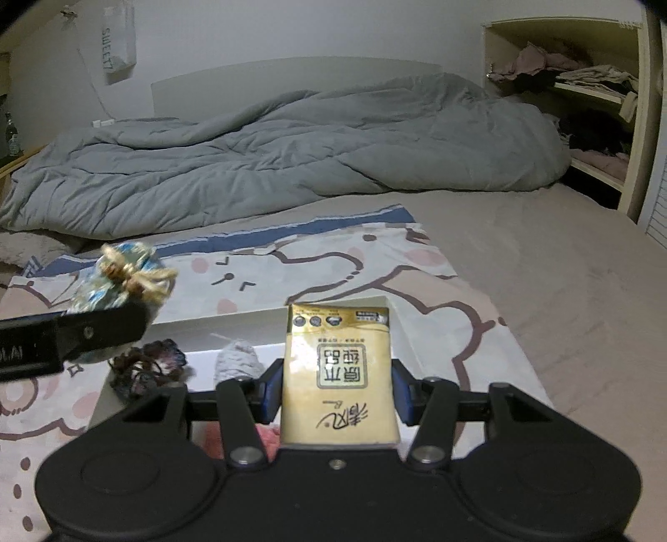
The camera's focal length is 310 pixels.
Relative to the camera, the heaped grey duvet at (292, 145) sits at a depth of 707mm.
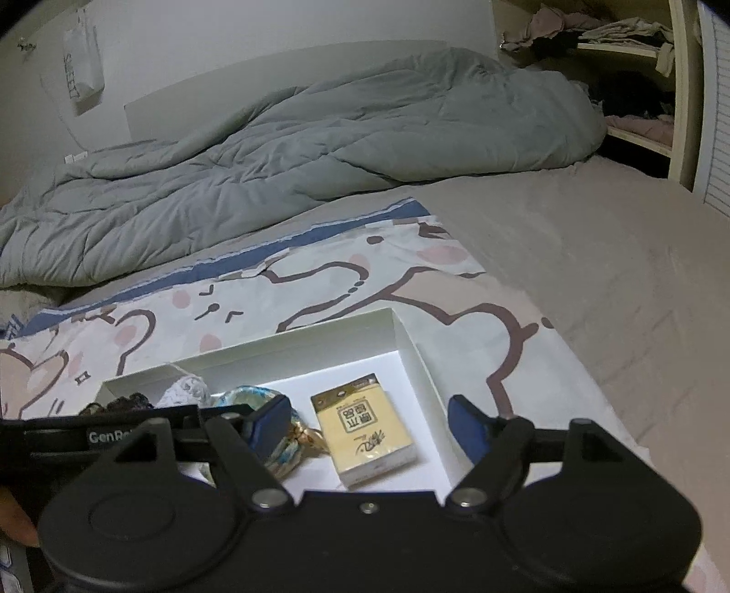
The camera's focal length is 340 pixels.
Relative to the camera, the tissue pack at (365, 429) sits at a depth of 219mm.
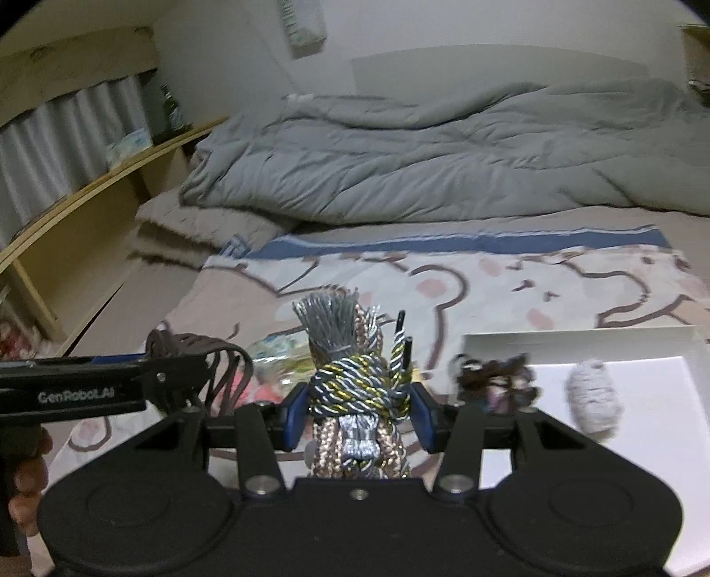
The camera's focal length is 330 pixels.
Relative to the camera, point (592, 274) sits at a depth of 422mm.
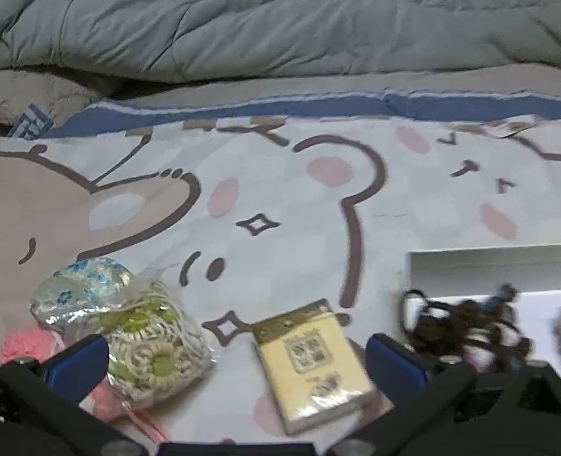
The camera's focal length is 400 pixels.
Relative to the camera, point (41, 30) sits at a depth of 489mm.
